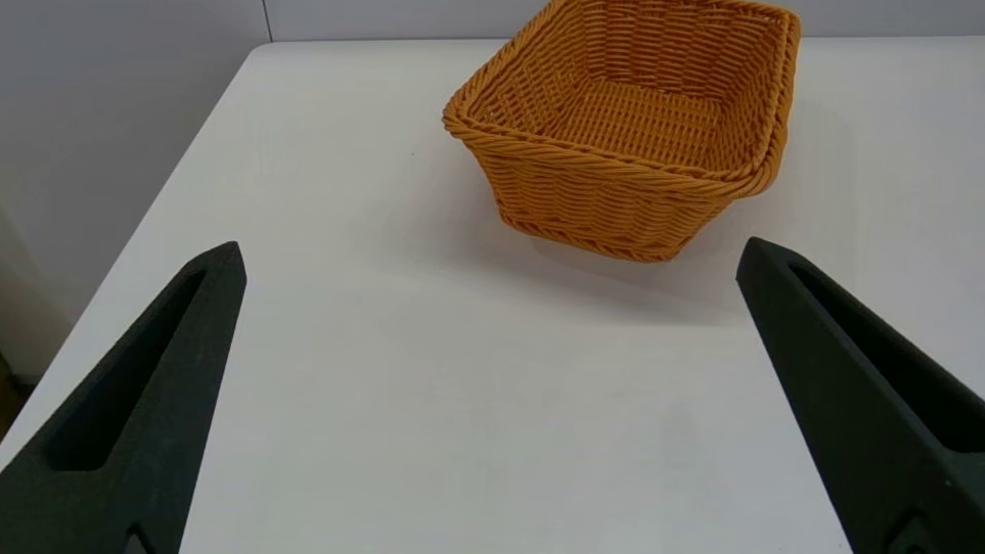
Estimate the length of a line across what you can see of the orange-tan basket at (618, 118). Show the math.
Actual span: about 19.9 cm
Opposite edges: (454, 95), (784, 145)
Span in the image = sqrt((784 - 454)^2 + (145 - 95)^2) = 334 px
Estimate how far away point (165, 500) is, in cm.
8.2
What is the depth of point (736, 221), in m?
0.467
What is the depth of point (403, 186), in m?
0.493
